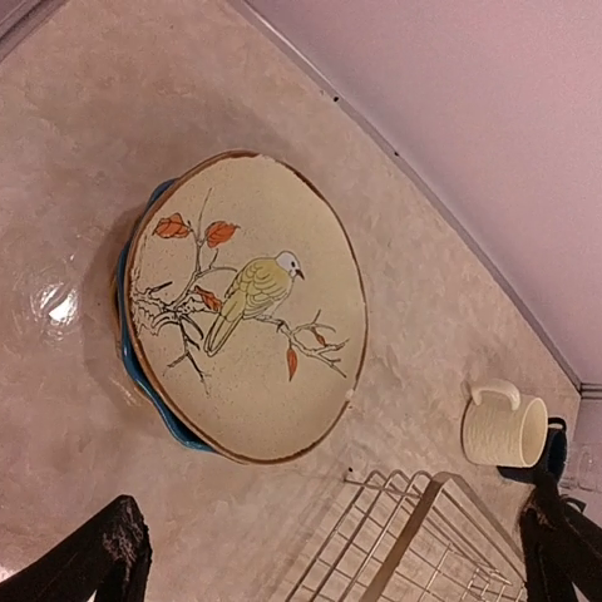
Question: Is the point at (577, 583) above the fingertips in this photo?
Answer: no

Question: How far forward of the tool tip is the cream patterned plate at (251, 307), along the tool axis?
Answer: approximately 0.188 m

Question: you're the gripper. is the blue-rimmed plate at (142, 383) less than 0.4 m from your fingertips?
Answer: yes

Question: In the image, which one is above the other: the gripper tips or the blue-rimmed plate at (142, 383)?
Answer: the blue-rimmed plate at (142, 383)

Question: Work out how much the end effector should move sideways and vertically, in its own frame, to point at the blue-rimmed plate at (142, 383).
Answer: 0.095 m to the left, 0.044 m down

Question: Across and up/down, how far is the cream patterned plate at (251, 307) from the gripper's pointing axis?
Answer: 0.048 m to the left, 0.040 m down

